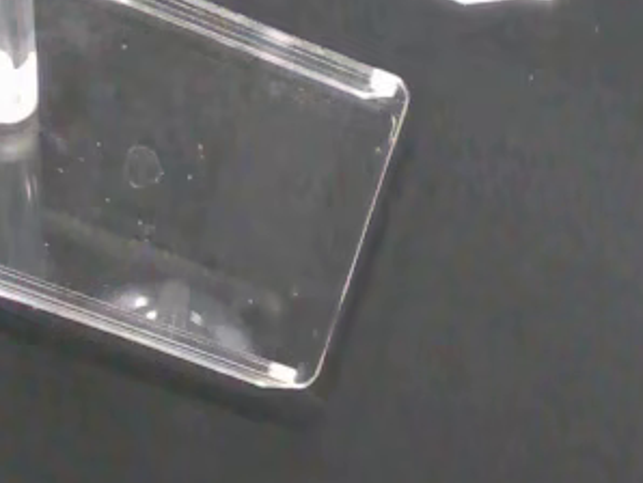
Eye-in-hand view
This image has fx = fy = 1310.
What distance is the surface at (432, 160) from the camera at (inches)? Close to 14.8 in.
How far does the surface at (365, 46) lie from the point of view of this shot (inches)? Maybe 15.1 in.
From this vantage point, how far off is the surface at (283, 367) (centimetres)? Somewhere near 34.5 cm.
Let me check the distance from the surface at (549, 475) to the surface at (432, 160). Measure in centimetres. Around 9.5 cm, point to point.
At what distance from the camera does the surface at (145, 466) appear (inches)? Roughly 13.0 in.
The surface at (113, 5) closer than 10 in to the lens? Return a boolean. false
